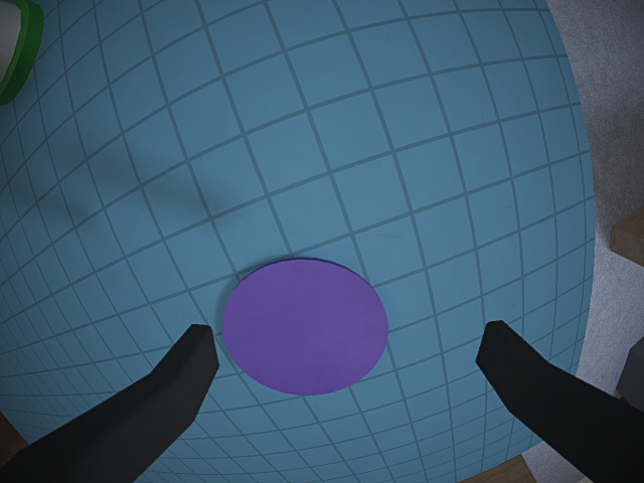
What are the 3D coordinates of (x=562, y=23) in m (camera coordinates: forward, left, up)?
(0.588, -0.871, 0.787)

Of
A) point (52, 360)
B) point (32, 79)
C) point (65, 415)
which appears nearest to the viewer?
point (32, 79)

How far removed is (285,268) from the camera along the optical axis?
6.08 inches

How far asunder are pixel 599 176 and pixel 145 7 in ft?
4.418

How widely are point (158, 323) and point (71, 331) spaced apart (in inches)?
4.02

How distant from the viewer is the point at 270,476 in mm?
226

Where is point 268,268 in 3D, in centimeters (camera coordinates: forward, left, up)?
(15.4, 2.9, -1.4)

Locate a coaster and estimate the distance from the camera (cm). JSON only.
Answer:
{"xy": [305, 326], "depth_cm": 16.5}

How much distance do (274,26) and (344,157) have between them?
7.9 cm

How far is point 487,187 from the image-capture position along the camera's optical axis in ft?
0.481

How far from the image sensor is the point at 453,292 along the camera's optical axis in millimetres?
165

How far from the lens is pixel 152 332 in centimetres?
17.2

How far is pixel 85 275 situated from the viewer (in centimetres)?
15.9

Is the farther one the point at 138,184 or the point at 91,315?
the point at 91,315

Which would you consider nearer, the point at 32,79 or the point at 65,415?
the point at 32,79

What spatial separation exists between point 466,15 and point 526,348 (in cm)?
16.8

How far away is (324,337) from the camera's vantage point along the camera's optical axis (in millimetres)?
168

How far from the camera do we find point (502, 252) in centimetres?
15.8
